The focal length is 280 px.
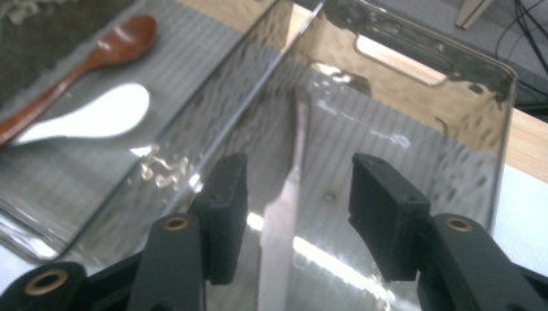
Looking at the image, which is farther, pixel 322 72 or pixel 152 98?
pixel 322 72

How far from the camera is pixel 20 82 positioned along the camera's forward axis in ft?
0.759

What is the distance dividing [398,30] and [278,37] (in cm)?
10.1

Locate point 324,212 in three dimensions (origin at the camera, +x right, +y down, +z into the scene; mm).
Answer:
(40, 45, 224)

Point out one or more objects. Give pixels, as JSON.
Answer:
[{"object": "knife", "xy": [287, 195]}]

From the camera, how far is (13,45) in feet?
0.706

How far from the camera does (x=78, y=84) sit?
0.248 metres

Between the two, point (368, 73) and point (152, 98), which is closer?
point (152, 98)

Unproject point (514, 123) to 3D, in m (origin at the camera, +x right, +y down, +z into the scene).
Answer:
(0.255, -0.034, 0.299)

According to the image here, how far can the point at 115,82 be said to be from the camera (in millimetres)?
252

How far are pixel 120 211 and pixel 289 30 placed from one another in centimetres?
23.1

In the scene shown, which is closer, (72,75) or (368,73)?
(72,75)

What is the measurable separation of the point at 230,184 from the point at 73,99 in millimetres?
232

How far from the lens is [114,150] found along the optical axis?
0.742ft

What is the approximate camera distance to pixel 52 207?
20.4 centimetres

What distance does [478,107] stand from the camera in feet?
0.765

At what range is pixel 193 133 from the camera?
0.192 m

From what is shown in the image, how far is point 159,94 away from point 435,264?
9.69 inches
